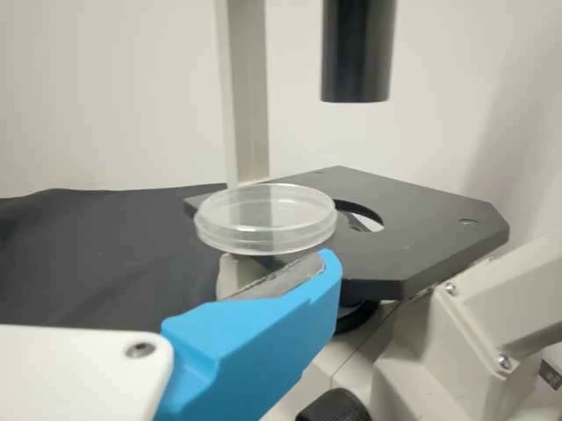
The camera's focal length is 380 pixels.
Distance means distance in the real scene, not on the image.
<question>how far point (24, 106) from point (401, 288)</question>
<answer>From point (24, 106) to point (401, 288) it is 98.8 centimetres.</answer>
<question>From this vantage point, how far off is point (447, 75)?</question>
<answer>The estimated depth of point (447, 75) from the camera is 39.6 centimetres.</answer>
<question>nearer the camera? point (12, 129) or point (439, 113)</question>
<answer>Checking point (12, 129) against point (439, 113), the one with less depth is point (439, 113).</answer>
<question>So how far away from us is point (24, 106) in this picture?</question>
<answer>The estimated depth of point (24, 106) from the camera is 88.5 centimetres.</answer>
<question>Need depth of point (401, 288) from the camera.</question>
<answer>Point (401, 288) has a depth from the camera of 18.4 centimetres.</answer>
<question>Which has the larger depth value, point (360, 22) or point (440, 97)?</question>
<answer>When point (360, 22) and point (440, 97) are compared by camera distance, the farther is point (440, 97).</answer>
<question>What is the distance between point (447, 75) and point (12, 129), measured point to point?</question>
<answer>The Euclidean distance from point (447, 75) to point (12, 129) measures 94.2 centimetres.</answer>
<question>How far off is point (440, 97) from point (439, 113)?</question>
<answer>From point (439, 113) to point (440, 97) it is 1.6 centimetres.</answer>
